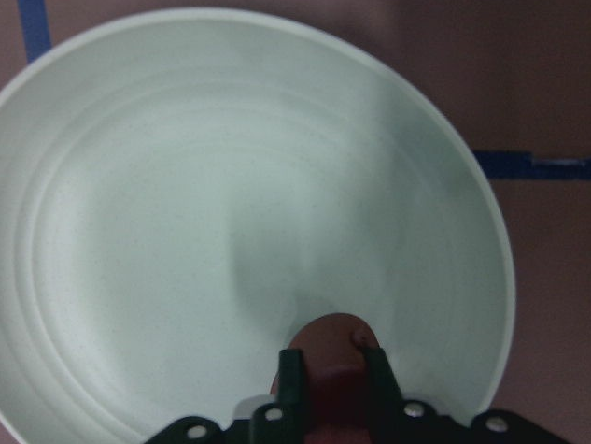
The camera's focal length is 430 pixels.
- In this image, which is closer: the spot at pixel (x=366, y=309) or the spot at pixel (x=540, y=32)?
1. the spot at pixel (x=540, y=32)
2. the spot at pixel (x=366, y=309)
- 1
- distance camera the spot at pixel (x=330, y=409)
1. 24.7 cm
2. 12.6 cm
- 2
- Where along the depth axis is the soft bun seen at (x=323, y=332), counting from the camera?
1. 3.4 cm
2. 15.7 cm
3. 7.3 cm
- 2
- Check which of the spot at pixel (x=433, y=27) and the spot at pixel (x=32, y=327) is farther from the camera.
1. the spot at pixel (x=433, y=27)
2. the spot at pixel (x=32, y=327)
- 2
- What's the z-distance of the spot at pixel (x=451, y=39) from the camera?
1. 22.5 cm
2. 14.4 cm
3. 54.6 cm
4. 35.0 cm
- 2
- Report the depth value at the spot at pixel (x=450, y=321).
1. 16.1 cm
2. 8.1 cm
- 1
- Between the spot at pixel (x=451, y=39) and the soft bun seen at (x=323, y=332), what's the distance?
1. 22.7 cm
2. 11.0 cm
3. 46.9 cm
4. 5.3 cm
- 2
